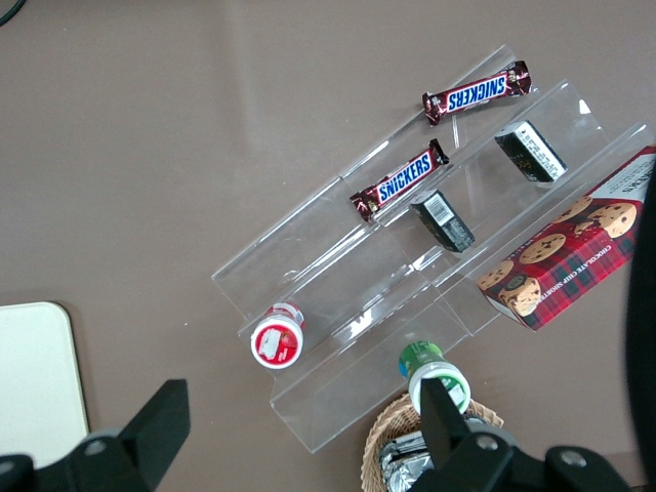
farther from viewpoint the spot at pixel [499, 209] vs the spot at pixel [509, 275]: the spot at pixel [499, 209]
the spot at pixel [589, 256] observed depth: 365 mm
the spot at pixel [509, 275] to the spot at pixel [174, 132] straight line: 470 mm
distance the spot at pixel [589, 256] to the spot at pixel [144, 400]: 610 mm
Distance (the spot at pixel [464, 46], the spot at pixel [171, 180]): 452 mm
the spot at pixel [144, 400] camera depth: 611 mm
